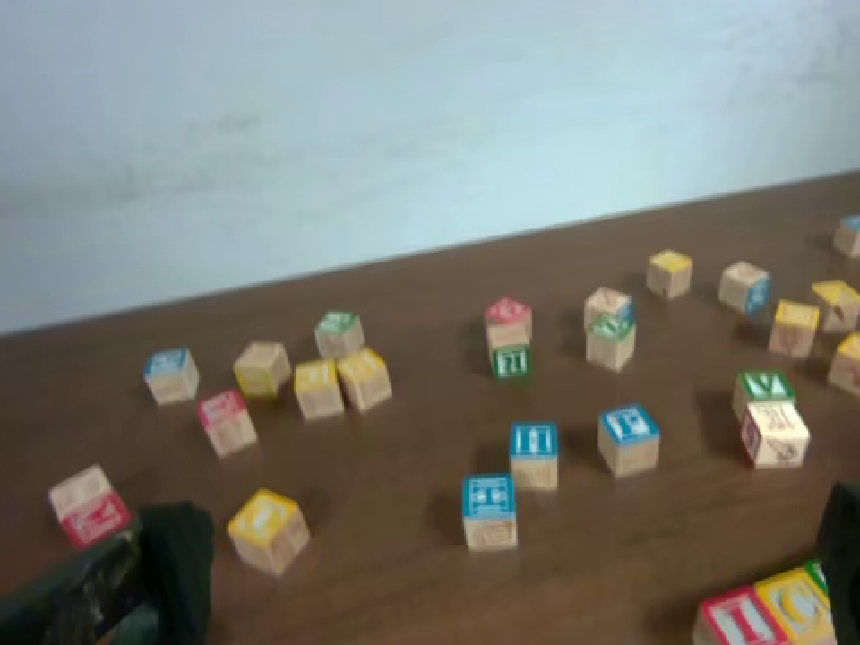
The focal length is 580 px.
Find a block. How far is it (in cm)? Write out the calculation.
Position in the image: (267, 529)
Edge pixels: (244, 561), (294, 503)
Apparent size = √((294 - 244)² + (561 - 503)²) = 77 px
Actual size ≈ 4.5 cm
Depth = focal length × actual size / apparent size = 580 × 4.5 / 77 = 33.9 cm
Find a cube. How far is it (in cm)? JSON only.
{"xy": [92, 513], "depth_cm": 36.3}
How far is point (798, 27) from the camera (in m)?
0.65
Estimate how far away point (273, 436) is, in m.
0.44
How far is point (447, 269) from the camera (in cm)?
63.3
